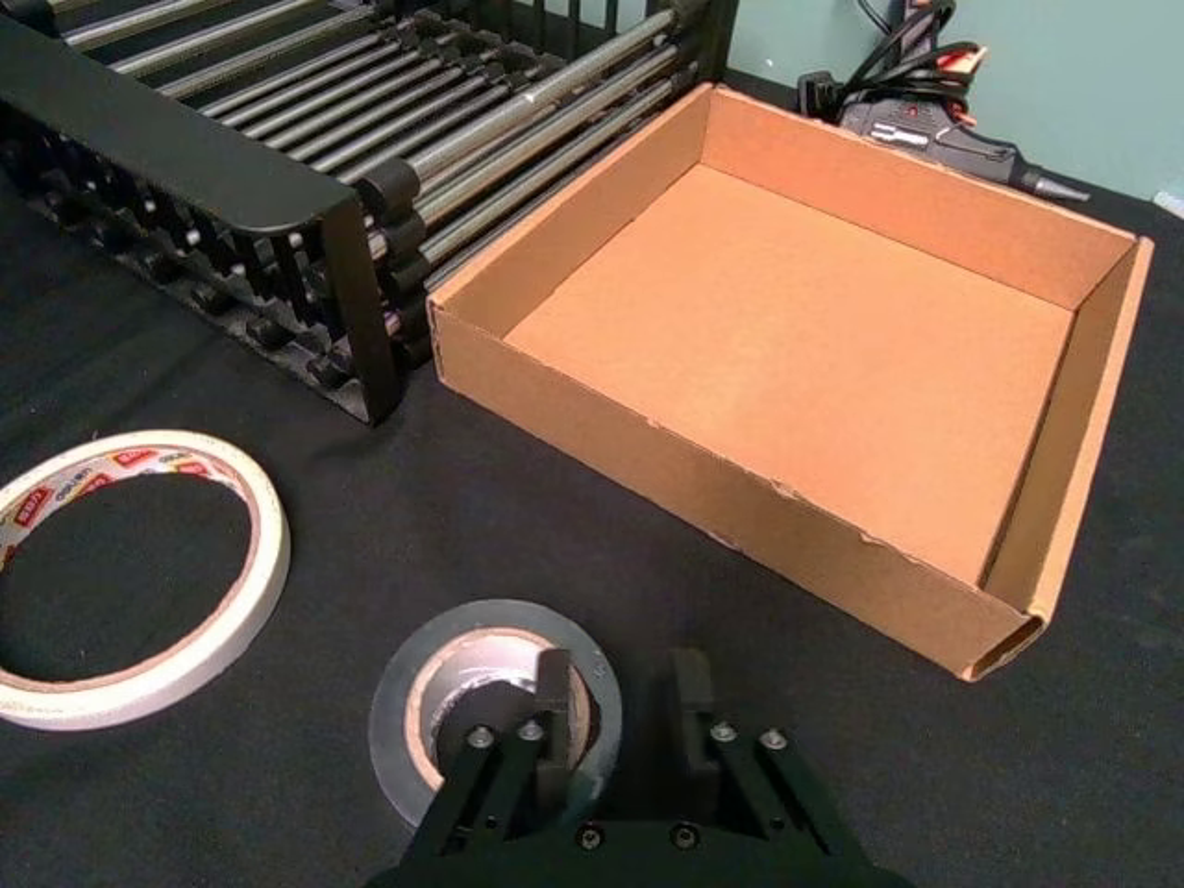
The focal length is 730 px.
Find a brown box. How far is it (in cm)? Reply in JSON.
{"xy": [844, 350], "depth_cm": 29.1}
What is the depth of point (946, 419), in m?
0.271
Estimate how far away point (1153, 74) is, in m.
0.341
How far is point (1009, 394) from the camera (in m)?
0.282
